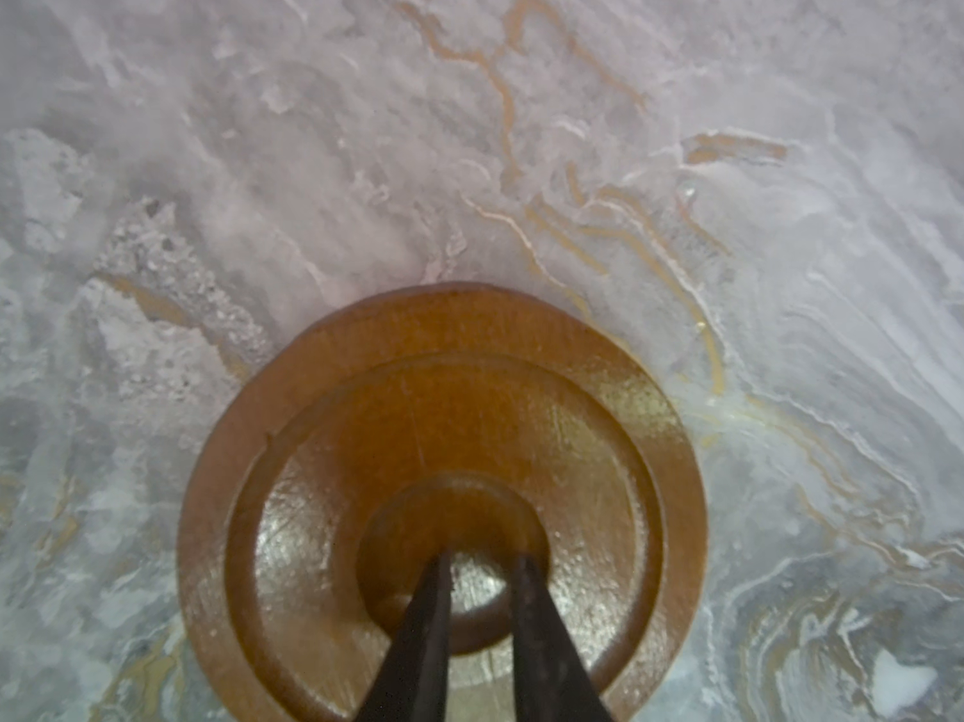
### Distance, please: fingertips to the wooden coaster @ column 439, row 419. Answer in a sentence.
The wooden coaster @ column 439, row 419 is located 3.6 centimetres from the end effector's fingertips.

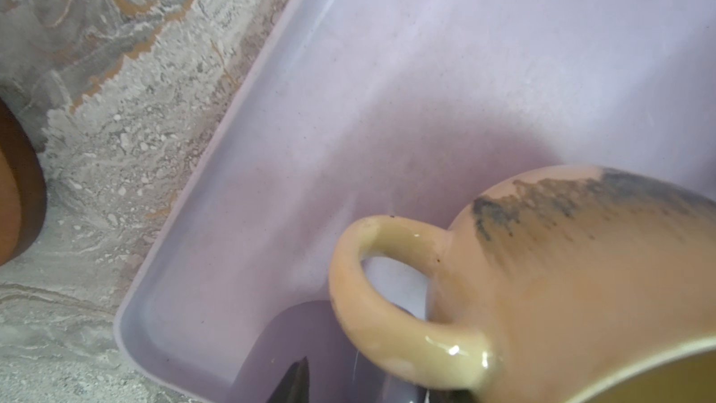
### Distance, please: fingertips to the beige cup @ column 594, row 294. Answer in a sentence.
The beige cup @ column 594, row 294 is located 6.6 centimetres from the end effector's fingertips.

